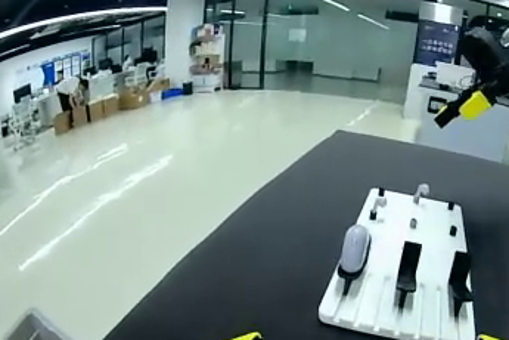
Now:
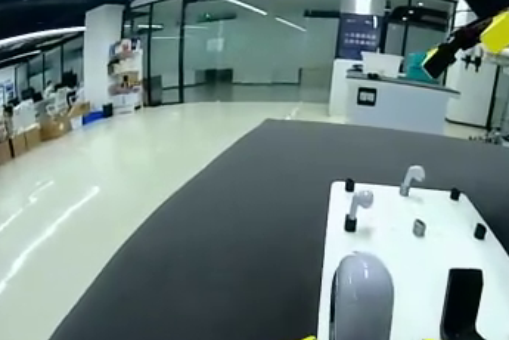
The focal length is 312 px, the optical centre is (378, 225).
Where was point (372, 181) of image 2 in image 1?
[397, 190]
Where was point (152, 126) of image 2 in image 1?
[230, 108]
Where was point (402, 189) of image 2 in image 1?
[414, 198]
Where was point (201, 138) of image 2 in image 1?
[279, 125]
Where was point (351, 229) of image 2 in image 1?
[373, 218]
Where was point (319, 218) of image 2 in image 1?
[355, 211]
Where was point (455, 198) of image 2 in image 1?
[450, 208]
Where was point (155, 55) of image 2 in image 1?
[237, 41]
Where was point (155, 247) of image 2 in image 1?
[256, 213]
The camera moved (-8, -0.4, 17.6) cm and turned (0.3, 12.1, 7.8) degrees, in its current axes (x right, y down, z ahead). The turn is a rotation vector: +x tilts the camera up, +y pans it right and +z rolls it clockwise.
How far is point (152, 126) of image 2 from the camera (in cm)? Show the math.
Same point in image 1: (230, 108)
Lens distortion: too large to triangulate
Depth ≈ 312.0 cm
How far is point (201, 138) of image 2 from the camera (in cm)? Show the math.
Same point in image 1: (279, 125)
Lens distortion: too large to triangulate
Depth ≈ 269.9 cm
